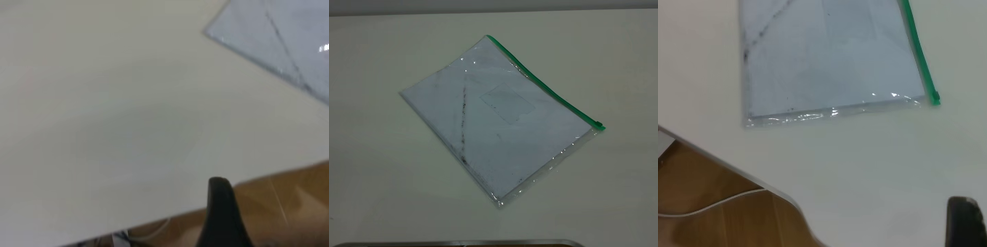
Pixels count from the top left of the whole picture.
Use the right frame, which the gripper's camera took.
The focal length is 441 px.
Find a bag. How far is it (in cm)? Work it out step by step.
Position in the image: (827, 38)
Edge pixels: (740, 36), (901, 13)
Size in the image = √((901 − 740)² + (36 − 13)²) = 163 px
Physical size ≈ 21.9 cm
Distance from the camera = focal length × physical size ÷ size in the image = 441 × 21.9 ÷ 163 = 59.3 cm
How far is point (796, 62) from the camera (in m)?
0.564
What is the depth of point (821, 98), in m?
0.540
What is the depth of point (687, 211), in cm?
126.9
